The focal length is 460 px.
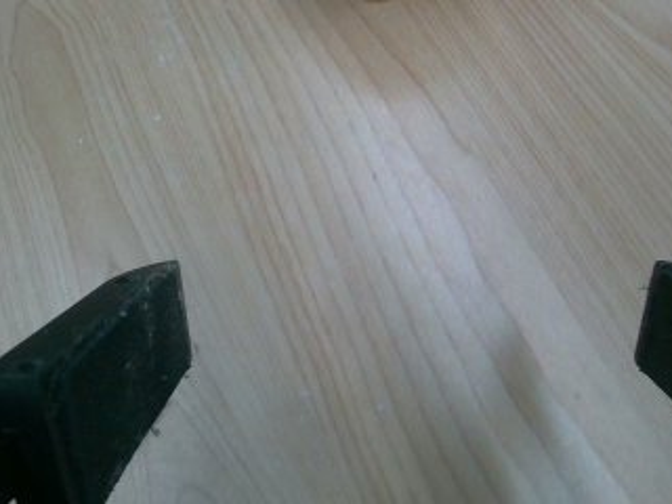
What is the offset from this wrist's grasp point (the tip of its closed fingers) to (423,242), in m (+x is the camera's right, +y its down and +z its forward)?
(0.011, -0.010, 0.040)

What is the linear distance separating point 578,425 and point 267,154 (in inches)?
5.34

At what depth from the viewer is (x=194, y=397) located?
147 mm

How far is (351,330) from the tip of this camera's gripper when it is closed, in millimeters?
42

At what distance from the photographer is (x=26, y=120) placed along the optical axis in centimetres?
18.6

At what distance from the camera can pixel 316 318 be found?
0.489ft

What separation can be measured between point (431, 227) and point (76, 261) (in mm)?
123

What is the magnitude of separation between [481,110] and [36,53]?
0.588 feet

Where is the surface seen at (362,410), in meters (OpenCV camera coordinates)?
(0.008, 0.048, 0.139)

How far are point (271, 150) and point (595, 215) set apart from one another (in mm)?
115

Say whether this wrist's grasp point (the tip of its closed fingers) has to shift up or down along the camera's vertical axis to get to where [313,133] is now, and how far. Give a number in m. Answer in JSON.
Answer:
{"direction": "up", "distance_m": 0.050}

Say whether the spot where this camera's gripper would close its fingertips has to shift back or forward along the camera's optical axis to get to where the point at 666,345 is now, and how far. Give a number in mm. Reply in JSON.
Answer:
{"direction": "back", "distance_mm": 32}

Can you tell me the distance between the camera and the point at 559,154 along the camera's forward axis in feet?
0.507

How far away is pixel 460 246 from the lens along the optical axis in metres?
0.149

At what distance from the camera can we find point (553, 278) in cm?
14.3

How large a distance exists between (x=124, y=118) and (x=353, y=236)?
101 millimetres

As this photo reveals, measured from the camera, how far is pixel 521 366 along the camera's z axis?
0.136m

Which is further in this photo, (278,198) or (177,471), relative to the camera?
(278,198)

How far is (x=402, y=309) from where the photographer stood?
14.6 cm

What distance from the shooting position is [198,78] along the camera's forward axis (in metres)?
0.182

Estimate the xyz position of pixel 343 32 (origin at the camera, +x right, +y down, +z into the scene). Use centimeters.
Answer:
(0.3, -8.7, 18.0)

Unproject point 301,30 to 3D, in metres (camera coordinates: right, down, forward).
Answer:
(-0.013, -0.088, 0.183)

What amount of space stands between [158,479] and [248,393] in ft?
0.117

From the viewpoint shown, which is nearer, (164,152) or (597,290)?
(597,290)

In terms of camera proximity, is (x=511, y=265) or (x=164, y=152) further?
(x=164, y=152)
